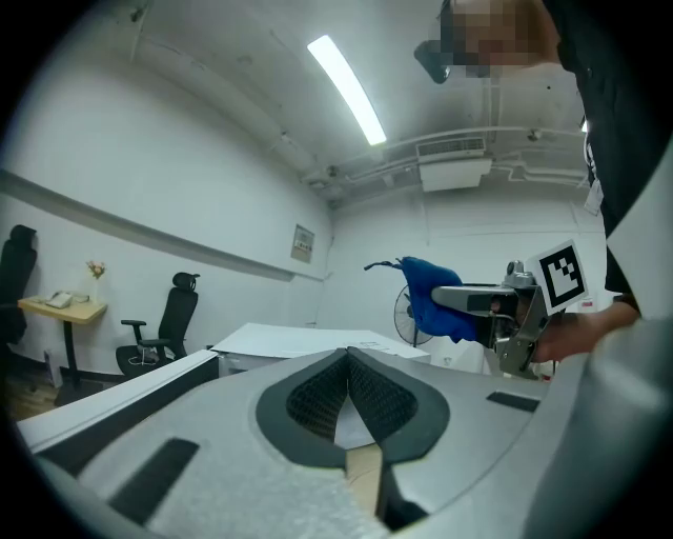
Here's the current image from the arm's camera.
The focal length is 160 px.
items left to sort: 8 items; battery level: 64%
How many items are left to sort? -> 8 items
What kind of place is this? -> A white-walled indoor room
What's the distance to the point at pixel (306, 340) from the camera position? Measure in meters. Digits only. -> 0.36
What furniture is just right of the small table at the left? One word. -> Chair
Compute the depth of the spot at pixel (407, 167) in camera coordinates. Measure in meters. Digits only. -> 2.10
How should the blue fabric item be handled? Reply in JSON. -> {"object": "blue fabric item", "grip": "gentle but secure", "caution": "keep the loose cord from snagging"}
